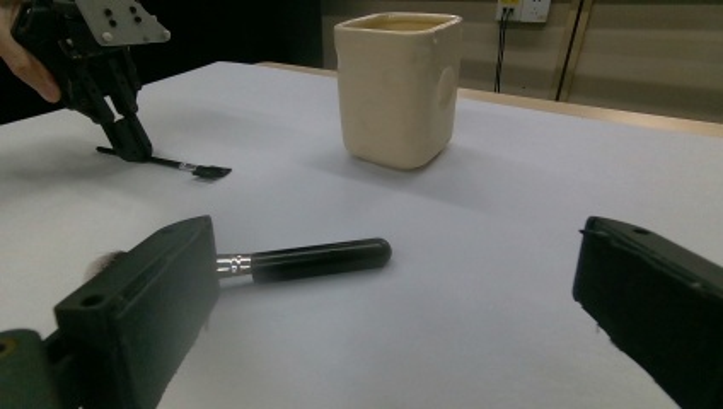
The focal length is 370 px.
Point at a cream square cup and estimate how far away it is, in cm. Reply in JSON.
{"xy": [398, 46], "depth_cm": 24.9}
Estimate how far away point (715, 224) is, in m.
0.233
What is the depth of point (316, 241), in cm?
24.1
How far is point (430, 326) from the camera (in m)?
0.183
